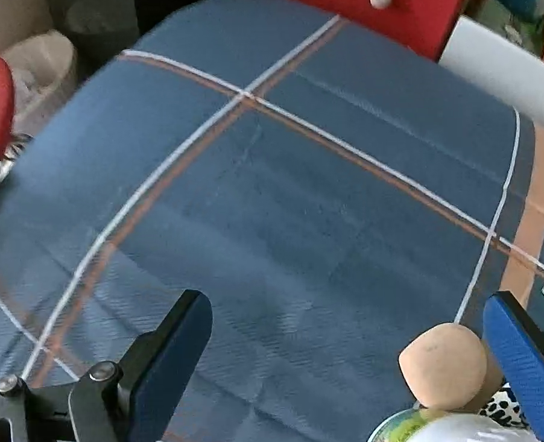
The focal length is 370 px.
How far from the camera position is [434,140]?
25.5 cm

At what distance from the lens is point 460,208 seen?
23.0 cm

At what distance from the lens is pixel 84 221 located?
0.698ft

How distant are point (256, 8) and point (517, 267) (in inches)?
12.90

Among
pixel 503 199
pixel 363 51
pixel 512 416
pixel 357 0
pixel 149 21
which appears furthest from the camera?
pixel 149 21

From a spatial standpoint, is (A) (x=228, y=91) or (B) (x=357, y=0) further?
(B) (x=357, y=0)

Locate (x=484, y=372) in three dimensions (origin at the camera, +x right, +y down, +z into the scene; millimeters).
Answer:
(114, 89, 171)

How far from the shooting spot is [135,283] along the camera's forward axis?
199 millimetres

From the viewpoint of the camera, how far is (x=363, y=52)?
0.981ft

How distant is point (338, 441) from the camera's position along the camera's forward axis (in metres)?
0.17

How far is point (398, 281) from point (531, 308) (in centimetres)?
10.0

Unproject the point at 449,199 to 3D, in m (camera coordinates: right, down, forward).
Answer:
(0.120, -0.014, 0.232)

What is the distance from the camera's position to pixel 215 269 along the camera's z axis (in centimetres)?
20.6

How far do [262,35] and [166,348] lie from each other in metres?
0.29

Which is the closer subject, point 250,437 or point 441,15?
point 250,437

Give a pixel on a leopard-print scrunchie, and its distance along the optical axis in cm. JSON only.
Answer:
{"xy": [504, 401], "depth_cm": 15.4}

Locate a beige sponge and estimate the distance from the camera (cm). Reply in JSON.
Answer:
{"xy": [444, 374], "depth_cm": 16.9}

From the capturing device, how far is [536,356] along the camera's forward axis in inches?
2.62

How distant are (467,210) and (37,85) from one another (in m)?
0.75
